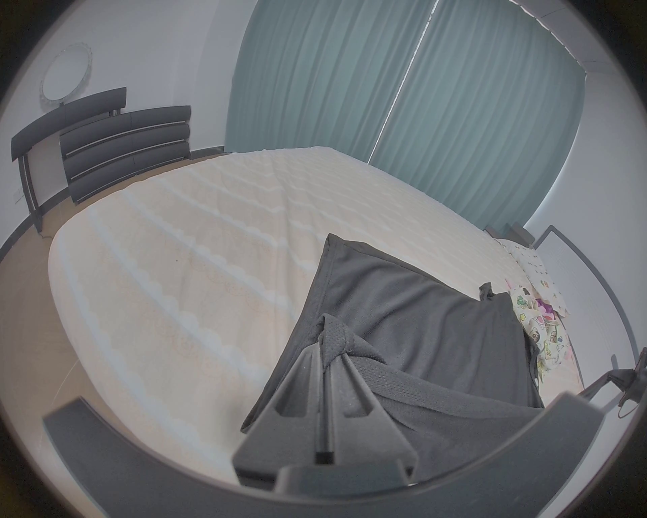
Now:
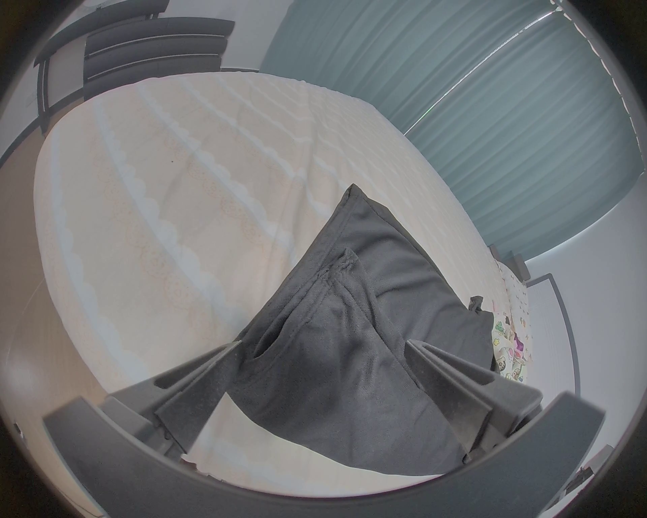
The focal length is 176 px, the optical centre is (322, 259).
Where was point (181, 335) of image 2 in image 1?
[219, 397]
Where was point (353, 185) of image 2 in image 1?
[330, 235]
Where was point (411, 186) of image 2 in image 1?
[386, 211]
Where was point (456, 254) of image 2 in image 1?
[450, 254]
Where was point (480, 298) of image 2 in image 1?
[488, 284]
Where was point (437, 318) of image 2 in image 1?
[446, 322]
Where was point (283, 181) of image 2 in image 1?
[270, 252]
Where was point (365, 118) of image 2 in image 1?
[327, 164]
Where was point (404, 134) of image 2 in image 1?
[368, 162]
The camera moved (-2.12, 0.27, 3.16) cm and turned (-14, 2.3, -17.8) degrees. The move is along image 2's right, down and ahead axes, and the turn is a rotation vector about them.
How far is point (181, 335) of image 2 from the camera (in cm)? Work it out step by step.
Same point in image 1: (219, 397)
Lens distortion: too large to triangulate
Depth by eye ≈ 9.0 cm
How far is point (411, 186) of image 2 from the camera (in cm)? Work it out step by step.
Same point in image 1: (386, 211)
Lens distortion: too large to triangulate
Depth by eye ≈ 43.0 cm
